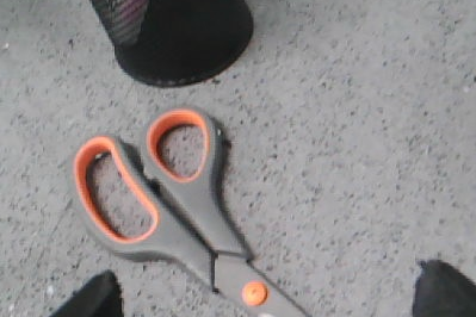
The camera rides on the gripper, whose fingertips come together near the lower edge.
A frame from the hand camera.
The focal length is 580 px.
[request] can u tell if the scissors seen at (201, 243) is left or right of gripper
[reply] left
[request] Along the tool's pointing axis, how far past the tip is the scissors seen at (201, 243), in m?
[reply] 0.128
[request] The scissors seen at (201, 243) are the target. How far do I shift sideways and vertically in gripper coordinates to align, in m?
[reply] left: 0.030; down: 0.057
